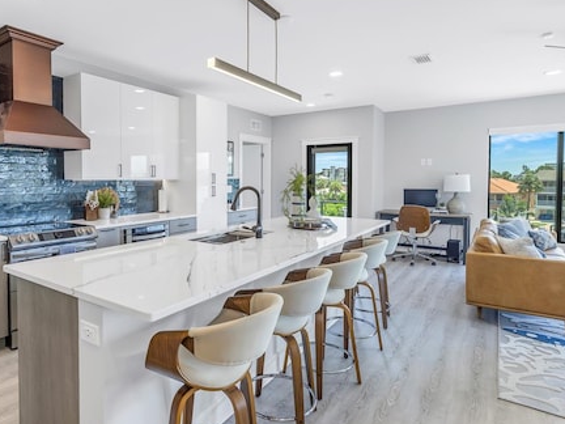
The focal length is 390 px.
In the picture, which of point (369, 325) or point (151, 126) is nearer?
point (369, 325)

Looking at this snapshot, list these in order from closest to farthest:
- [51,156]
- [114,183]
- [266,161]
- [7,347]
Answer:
[7,347] < [51,156] < [114,183] < [266,161]

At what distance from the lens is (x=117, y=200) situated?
418 cm

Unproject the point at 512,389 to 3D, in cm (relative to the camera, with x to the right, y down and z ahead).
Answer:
(145, 113, 277)

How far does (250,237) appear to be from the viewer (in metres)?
2.87

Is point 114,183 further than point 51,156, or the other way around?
point 114,183

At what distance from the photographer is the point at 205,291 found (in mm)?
1538

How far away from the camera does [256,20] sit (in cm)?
299

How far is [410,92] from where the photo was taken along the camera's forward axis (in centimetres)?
575

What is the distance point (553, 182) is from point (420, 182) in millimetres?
1853

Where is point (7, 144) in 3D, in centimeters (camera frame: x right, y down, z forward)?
(-237, -58, 305)

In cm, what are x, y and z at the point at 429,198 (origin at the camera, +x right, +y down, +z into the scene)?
(243, -25, 695)

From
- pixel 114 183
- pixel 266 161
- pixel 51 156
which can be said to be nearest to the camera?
pixel 51 156

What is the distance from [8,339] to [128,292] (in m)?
2.28

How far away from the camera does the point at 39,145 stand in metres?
3.13

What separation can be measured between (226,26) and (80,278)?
7.76 ft

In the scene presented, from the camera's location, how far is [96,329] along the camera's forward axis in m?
1.48

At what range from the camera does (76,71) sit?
12.4ft

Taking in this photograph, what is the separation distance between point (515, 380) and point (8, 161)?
4.42 meters

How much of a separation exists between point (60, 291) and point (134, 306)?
0.45 m

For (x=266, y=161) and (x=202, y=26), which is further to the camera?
(x=266, y=161)

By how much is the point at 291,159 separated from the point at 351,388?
5281mm

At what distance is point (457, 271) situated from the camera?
237 inches
